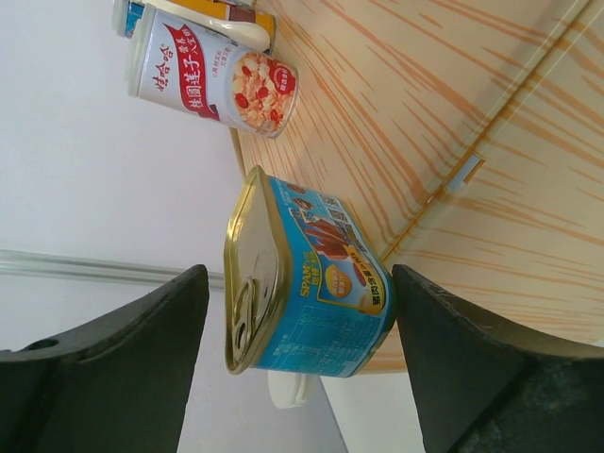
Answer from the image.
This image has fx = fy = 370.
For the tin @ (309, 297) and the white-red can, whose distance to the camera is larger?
The white-red can
